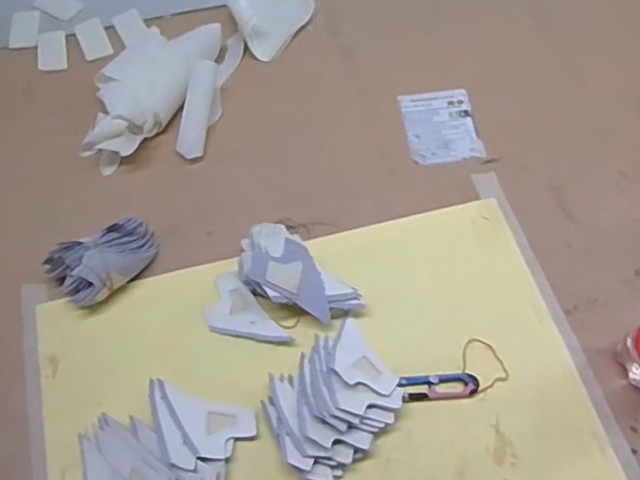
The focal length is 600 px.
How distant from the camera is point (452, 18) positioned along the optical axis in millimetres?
698

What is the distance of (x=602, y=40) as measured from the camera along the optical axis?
26.58 inches

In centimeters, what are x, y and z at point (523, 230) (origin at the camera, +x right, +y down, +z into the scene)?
(19.0, -0.8, 57.3)

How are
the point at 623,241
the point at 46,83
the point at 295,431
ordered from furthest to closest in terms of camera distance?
the point at 46,83 > the point at 623,241 > the point at 295,431

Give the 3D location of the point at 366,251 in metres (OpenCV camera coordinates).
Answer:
(0.043, 0.011, 0.561)

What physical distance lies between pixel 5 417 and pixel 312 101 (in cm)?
41.7

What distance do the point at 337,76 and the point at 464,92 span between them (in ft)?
0.440

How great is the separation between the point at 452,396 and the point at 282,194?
0.243 m

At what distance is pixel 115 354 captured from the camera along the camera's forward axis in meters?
0.508

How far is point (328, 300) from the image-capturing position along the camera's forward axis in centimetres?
51.1

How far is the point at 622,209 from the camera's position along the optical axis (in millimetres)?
583

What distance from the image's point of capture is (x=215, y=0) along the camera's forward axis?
0.701 m

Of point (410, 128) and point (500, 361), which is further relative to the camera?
point (410, 128)

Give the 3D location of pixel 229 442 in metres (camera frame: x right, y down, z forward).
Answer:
(-0.072, 0.162, 0.468)

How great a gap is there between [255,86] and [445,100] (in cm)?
19.9

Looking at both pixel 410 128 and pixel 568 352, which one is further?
pixel 410 128

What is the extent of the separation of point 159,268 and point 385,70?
0.323m

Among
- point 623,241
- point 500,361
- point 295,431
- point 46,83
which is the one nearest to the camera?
point 295,431

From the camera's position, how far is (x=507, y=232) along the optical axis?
1.865ft

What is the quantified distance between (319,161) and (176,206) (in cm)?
14.7

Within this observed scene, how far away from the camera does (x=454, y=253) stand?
0.562 meters

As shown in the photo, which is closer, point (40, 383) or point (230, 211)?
point (40, 383)

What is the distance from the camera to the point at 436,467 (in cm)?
47.2
